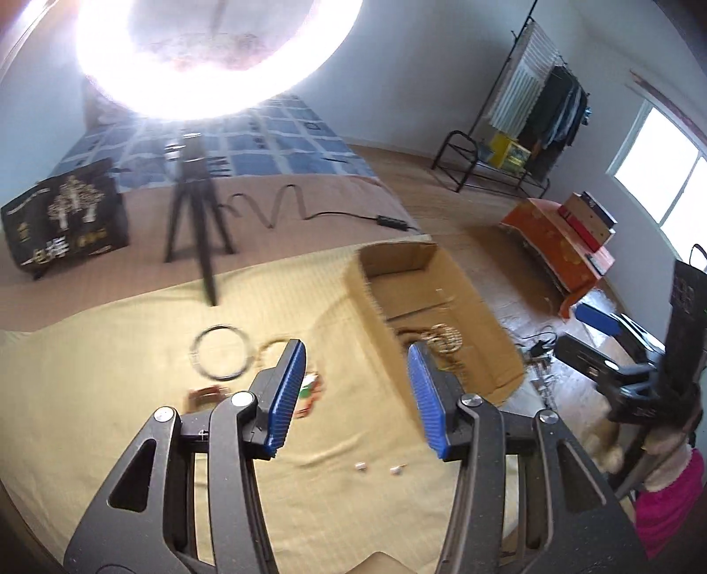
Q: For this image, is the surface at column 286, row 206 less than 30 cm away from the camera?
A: No
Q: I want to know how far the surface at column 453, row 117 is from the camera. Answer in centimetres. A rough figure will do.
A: 180 cm.
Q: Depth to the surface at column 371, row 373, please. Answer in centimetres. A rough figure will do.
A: The depth is 31 cm.
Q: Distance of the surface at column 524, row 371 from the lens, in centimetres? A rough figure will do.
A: About 30 cm from the camera.
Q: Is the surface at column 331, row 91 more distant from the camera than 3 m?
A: No
